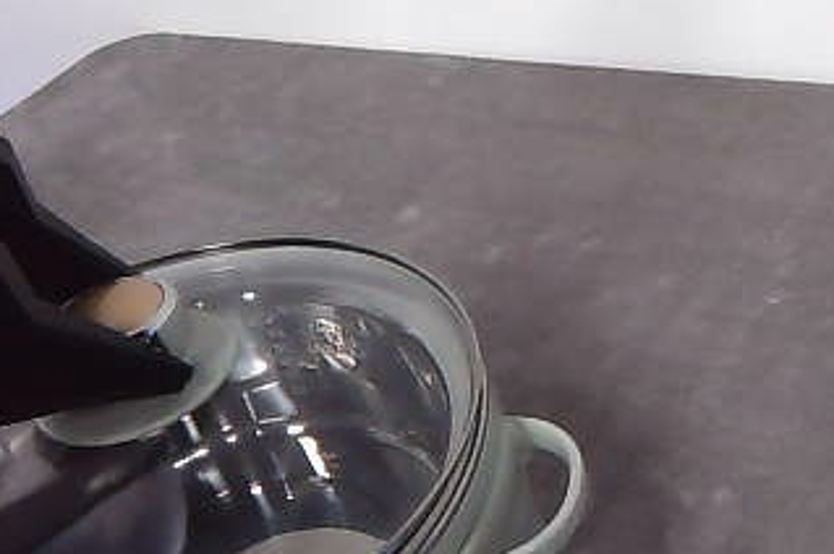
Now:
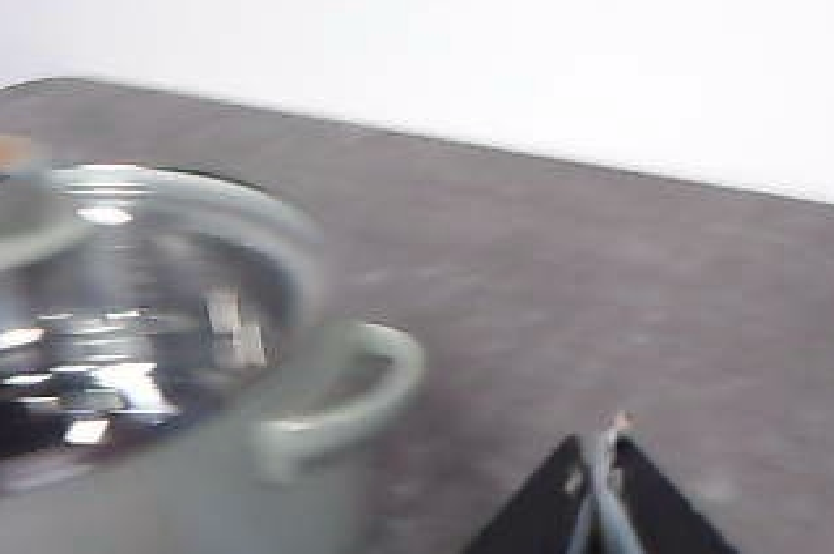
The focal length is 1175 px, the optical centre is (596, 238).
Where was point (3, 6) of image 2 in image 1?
out of view
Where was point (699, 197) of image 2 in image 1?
[809, 104]
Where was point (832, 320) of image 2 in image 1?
out of view
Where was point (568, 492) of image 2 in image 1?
on the gripper
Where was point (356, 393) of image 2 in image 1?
[534, 501]
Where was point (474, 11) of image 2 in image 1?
out of view
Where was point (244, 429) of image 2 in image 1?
out of view
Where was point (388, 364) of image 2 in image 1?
[556, 463]
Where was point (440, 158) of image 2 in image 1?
[532, 89]
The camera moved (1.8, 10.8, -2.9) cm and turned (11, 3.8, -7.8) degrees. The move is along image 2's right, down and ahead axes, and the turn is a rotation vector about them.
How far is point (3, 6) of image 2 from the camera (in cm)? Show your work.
In image 1: out of view, so can't triangulate
Estimated depth ≈ 106.8 cm
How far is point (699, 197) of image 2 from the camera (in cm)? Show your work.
In image 1: (809, 104)
Lens distortion: small
With the camera's turn undone = (809, 104) rotated by (-11, -3.8, 7.8) degrees = (730, 355)
Shift in y = 355 - 197 = 158 px
Pixels from centre = 355 - 238 = 117 px
Depth = (focal length * move down - pixels from centre * move ahead) / shift = (1175 * 10.8 - 117 * (-2.9)) / 158 = (12690 - (-339.3)) / 158 = 13029.3 / 158 = 82.5 cm
